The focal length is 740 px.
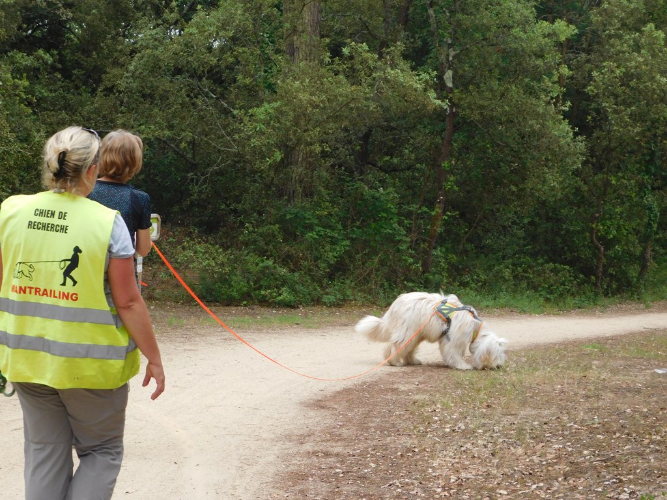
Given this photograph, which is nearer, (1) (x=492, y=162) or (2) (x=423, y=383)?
(2) (x=423, y=383)

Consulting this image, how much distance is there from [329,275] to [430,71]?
17.5 ft

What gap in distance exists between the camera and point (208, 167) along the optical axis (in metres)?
18.3

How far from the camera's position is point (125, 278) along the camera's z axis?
3.03 metres

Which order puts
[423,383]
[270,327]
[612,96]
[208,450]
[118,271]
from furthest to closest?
[612,96], [270,327], [423,383], [208,450], [118,271]

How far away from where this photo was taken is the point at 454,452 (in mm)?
5832

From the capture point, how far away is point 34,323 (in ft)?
9.73

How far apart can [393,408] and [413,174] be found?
14.8 m

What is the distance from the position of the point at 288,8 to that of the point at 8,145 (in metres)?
7.41

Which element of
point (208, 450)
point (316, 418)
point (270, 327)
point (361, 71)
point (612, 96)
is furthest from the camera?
point (612, 96)

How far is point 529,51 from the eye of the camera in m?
17.8

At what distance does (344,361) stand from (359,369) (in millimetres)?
568

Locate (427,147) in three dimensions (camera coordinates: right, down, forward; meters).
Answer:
(2.62, -2.85, 20.70)

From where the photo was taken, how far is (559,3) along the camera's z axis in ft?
77.9

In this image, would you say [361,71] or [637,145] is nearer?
[361,71]

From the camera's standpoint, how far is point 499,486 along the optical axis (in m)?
5.02

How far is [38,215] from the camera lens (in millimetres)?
2973

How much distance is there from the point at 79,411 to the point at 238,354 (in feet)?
22.2

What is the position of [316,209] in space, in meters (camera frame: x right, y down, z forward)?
(-0.42, -0.98, 18.12)

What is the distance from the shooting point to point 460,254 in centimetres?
2280

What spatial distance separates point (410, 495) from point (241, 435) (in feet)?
5.62

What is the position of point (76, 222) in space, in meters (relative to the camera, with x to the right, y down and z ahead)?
(-1.02, -0.11, 2.96)
